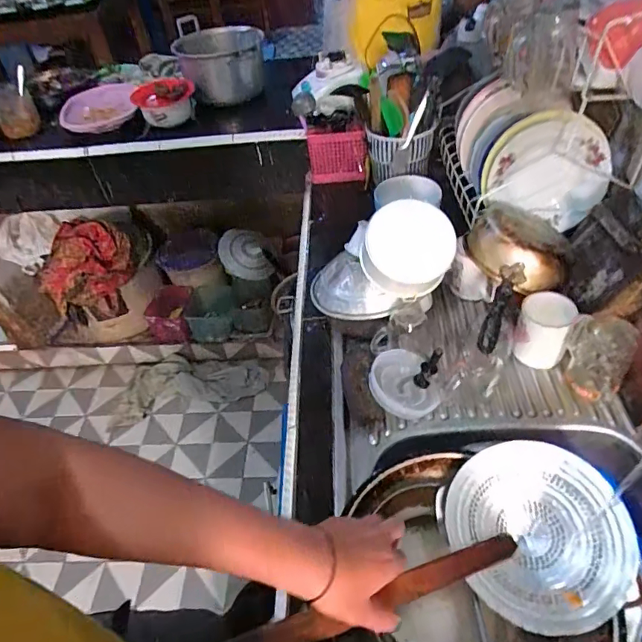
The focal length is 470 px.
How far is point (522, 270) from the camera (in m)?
0.71
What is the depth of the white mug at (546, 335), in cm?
75.2
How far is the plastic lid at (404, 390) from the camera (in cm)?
74.1
